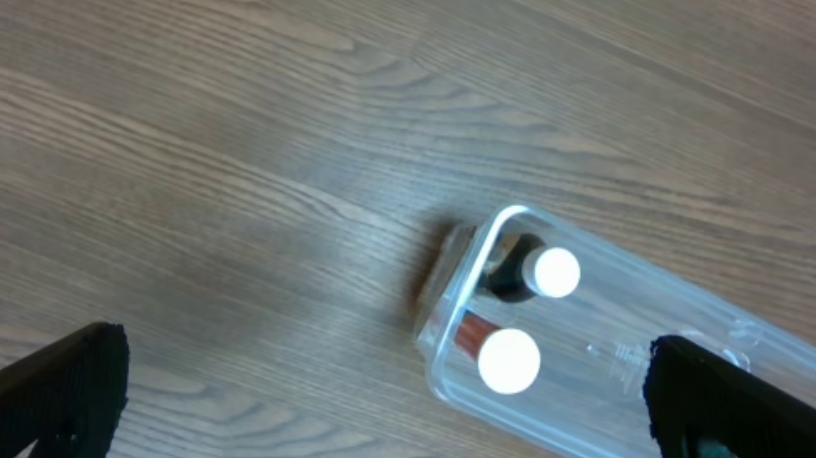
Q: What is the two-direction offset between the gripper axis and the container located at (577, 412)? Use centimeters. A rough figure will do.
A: 16 to the right, 31 down
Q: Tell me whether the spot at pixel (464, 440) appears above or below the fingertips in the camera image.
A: below
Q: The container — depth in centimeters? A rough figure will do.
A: 44
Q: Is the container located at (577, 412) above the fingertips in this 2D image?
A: no
